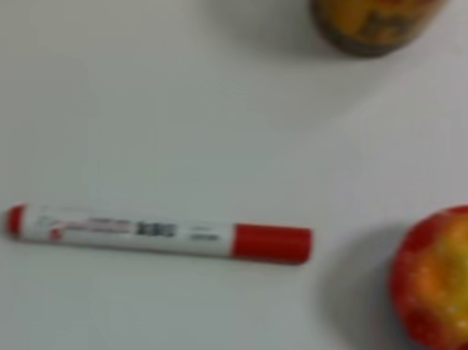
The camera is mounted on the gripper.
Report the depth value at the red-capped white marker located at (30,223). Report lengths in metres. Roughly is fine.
Estimated at 0.36 metres.
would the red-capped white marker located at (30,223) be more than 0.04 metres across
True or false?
false
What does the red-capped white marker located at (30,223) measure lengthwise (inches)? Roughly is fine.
Best guess, 6 inches.
